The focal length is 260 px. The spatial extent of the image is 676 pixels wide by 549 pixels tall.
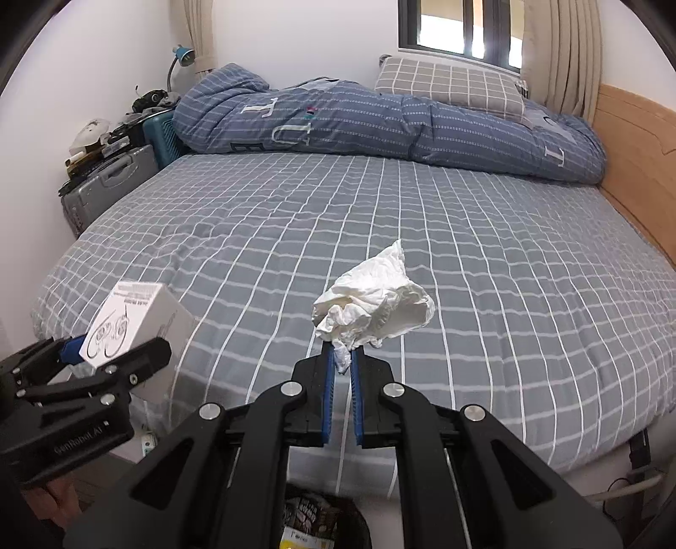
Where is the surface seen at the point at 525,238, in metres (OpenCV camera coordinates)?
(0.370, -0.076, 0.437)

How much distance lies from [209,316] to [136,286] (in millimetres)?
170

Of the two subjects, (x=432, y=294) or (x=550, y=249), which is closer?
(x=432, y=294)

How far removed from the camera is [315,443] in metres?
0.061

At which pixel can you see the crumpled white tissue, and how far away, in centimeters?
(374,308), 10.4 centimeters

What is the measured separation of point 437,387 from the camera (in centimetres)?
22.3

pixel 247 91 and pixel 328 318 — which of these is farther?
pixel 247 91

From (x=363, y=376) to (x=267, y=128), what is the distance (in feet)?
3.109

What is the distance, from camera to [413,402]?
0.068 m

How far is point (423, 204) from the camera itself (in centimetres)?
54.0

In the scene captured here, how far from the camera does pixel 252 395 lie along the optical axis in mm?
222

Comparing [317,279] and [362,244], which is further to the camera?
[362,244]

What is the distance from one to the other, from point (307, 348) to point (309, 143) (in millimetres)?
754

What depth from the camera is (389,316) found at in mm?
106

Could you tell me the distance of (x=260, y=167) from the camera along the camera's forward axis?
0.753 m

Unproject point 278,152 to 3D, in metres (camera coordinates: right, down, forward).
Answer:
(-0.241, -0.449, 0.859)

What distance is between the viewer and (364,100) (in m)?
0.701

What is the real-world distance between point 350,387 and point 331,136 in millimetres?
775
